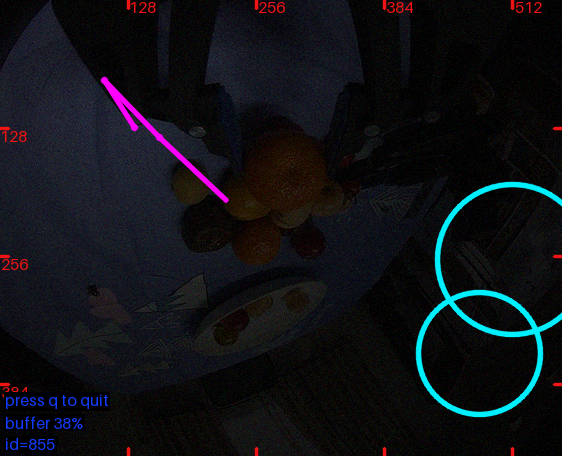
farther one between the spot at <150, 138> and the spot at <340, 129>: The spot at <150, 138>
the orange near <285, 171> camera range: 10 centimetres
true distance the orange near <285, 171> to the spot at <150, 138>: 9 centimetres
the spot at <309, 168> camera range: 10 centimetres
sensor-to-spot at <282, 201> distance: 11 centimetres
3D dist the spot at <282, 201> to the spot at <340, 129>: 5 centimetres
